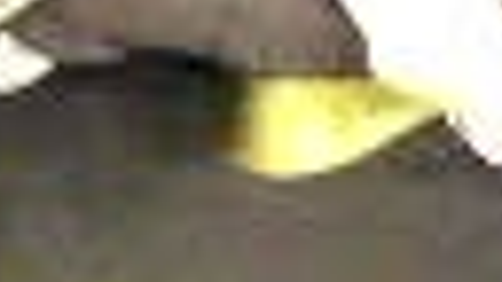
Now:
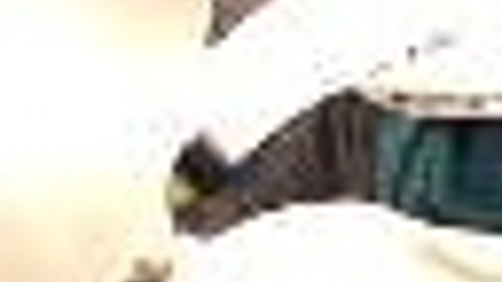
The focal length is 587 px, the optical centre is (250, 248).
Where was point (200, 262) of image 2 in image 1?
out of view
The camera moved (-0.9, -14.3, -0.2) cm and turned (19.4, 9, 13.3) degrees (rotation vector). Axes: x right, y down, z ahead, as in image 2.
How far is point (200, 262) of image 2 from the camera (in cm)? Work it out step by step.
In image 1: out of view, so can't triangulate
Depth by eye ~ 53.7 cm
